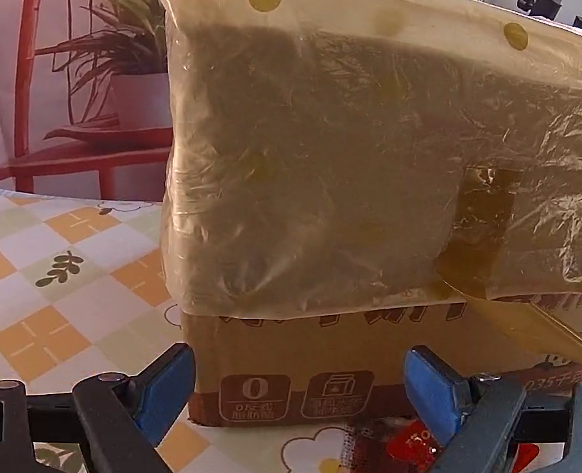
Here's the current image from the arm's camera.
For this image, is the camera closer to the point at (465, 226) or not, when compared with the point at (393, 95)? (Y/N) N.
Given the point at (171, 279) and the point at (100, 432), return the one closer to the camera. The nearer one is the point at (100, 432).
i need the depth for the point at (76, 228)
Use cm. About 40.4 cm.
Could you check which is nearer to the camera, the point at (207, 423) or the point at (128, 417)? The point at (128, 417) is in front.
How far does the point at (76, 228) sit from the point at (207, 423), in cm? Just about 24.0 cm.
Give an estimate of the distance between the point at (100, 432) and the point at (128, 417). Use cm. Close to 0.7 cm.
